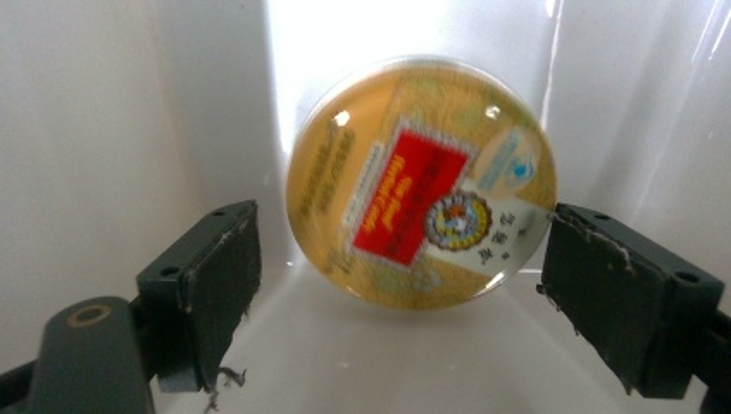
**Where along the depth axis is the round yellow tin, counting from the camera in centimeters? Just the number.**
9.2

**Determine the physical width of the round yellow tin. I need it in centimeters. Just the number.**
6.9

